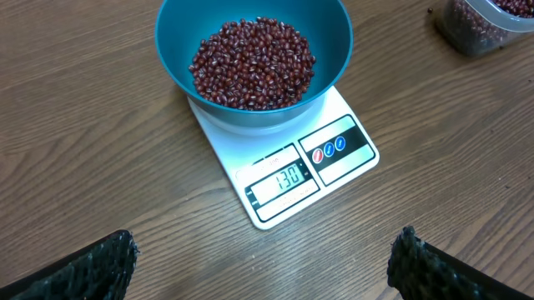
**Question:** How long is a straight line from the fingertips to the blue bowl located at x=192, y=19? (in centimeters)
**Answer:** 24.8 cm

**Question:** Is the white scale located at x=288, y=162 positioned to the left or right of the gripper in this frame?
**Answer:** right

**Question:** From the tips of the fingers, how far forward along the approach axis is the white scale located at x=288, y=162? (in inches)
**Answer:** 6.7 in

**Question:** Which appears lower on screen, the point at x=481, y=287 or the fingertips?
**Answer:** the point at x=481, y=287

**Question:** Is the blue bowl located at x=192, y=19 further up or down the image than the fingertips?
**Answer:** up

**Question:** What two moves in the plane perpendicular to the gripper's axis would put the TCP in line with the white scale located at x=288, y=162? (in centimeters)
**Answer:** 2.1 cm to the right, then 5.8 cm down

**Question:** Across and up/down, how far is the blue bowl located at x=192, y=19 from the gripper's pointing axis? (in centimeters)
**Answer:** 7.4 cm to the left, then 7.2 cm up

